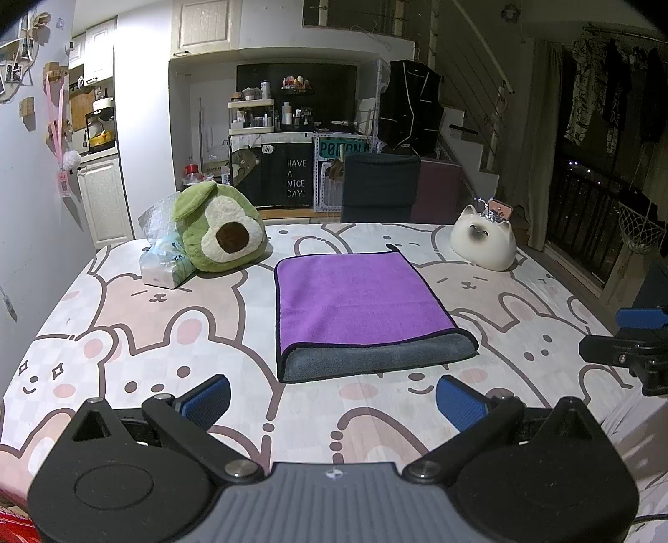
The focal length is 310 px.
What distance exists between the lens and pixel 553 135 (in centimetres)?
211.5

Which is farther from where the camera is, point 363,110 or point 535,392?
point 363,110

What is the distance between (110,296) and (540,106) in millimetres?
3545

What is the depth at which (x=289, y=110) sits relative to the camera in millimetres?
1904

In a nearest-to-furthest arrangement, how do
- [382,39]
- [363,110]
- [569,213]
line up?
1. [382,39]
2. [363,110]
3. [569,213]

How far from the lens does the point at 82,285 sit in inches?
21.58

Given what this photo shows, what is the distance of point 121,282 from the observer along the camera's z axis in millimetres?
564

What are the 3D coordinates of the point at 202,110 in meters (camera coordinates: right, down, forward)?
(-1.057, -1.583, 2.009)

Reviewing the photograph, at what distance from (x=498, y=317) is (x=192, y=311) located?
22.00 inches

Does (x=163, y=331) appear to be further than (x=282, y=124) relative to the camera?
No

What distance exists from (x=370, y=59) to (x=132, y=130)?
1.796 meters

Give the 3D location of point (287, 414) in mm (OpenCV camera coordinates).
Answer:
(-55, 131, 359)

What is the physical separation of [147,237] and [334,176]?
1.872 metres

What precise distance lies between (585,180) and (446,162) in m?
1.568

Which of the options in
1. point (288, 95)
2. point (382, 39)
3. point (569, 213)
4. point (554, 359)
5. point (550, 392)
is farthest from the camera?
point (569, 213)

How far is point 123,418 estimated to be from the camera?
81 millimetres

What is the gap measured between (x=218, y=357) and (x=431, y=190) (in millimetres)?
2039

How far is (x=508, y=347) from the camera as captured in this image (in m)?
0.466

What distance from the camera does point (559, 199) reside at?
2.428 metres

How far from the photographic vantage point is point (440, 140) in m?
2.049

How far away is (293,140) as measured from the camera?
6.602 ft

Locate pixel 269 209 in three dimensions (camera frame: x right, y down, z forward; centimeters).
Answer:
(-48.7, -73.1, 228.6)

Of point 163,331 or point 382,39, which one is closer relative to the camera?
point 163,331
